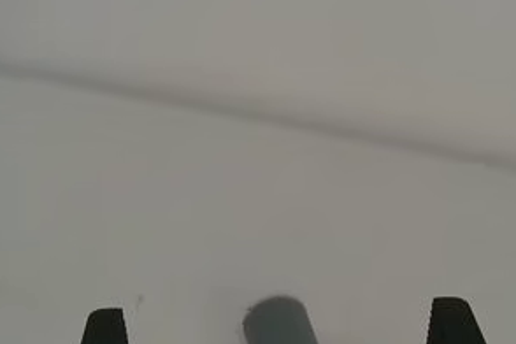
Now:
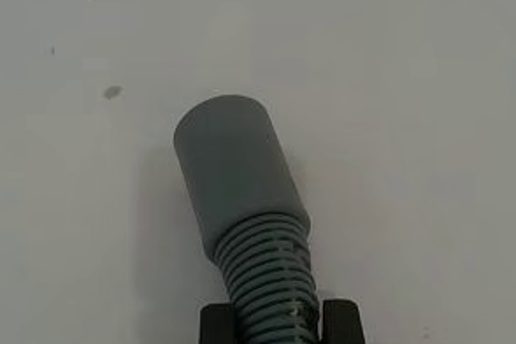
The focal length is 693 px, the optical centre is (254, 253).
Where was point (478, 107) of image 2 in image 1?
[389, 327]
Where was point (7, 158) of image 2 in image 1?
[63, 339]
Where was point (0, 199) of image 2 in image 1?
out of view
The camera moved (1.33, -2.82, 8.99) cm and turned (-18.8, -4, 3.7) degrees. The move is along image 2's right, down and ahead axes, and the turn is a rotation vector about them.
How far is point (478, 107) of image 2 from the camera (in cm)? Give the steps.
Match in image 1: (389, 327)
Lens distortion: small
Corrected for the turn = (389, 327) rotated by (18.8, 4, -3.7) degrees = (441, 85)
Shift in x = 441 − 478 = -37 px
Pixels from centre = 441 − 254 = 187 px
Depth = (focal length × move right − pixels from centre × move ahead) / shift = (693 × 1.33 − 187 × 8.99) / (-37) = (921.69 − 1681.13) / (-37) = -759.44 / (-37) = 20.5 cm
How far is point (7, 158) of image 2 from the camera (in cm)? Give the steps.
Match in image 1: (63, 339)
Lens distortion: small
Corrected for the turn = (63, 339) rotated by (18.8, 4, -3.7) degrees = (111, 120)
Shift in x = 111 − 7 = 104 px
Pixels from centre = 111 − 254 = -143 px
Depth = (focal length × move right − pixels from centre × move ahead) / shift = (693 × 1.33 − (-143) × 8.99) / 104 = (921.69 − (-1285.57)) / 104 = 2207.26 / 104 = 21.2 cm
